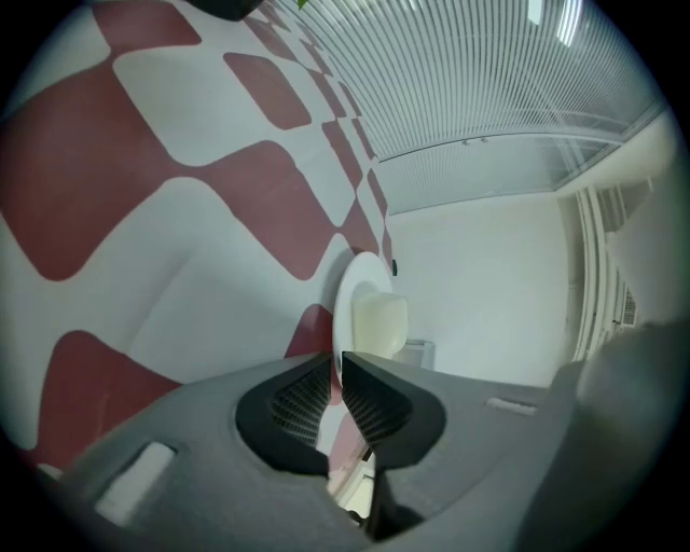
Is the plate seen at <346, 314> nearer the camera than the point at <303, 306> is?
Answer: No.
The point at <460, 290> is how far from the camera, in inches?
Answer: 67.8 inches.
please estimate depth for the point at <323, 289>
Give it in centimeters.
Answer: 11.6 centimeters.
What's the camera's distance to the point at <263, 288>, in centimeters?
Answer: 7.6 centimeters.
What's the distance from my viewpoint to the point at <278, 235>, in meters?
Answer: 0.086 meters.
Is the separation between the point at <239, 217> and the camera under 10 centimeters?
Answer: Yes.
